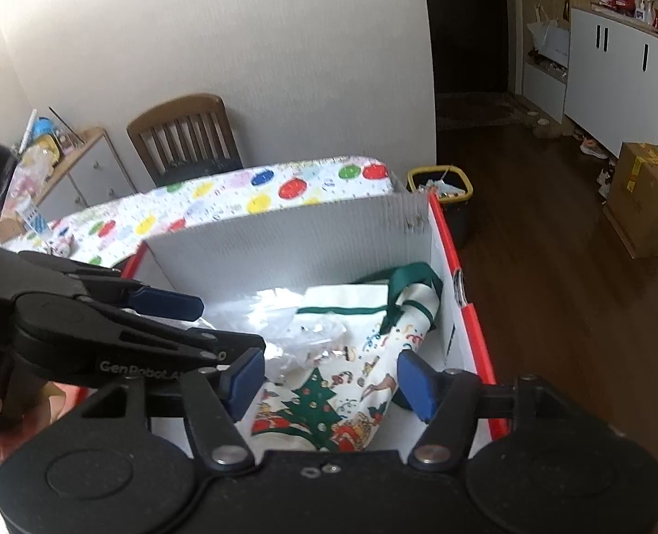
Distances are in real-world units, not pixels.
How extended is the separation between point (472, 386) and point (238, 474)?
63 mm

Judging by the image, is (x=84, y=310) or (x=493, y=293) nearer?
(x=84, y=310)

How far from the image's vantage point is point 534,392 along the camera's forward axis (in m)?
0.076

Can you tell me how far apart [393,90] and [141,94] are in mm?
934

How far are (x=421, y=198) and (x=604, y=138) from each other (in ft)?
6.706

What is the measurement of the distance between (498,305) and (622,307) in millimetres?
562

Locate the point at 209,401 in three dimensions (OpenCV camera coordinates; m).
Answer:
(-0.029, 0.032, 0.074)

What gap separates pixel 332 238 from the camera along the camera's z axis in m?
0.304

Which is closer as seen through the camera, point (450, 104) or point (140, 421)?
point (140, 421)

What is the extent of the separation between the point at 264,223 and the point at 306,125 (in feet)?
3.327

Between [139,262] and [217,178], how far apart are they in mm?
323

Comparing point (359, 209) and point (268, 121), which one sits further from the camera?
point (268, 121)

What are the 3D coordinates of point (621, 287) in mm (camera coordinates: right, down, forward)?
(1205, 75, 1039)

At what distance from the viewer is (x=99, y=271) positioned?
0.183 m

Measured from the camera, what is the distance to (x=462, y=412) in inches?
2.74

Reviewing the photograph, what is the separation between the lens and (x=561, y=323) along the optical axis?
1018mm

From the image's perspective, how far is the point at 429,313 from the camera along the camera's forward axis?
0.254 meters

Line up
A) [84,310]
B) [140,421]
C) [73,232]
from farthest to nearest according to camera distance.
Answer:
1. [73,232]
2. [84,310]
3. [140,421]

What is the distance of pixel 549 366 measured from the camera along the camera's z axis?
0.924m

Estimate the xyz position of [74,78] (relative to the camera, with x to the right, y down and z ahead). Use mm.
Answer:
(-1010, -757, 925)

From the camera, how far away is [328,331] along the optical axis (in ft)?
0.918

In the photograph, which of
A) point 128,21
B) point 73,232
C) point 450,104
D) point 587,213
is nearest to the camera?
point 73,232

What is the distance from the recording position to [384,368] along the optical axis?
218 millimetres
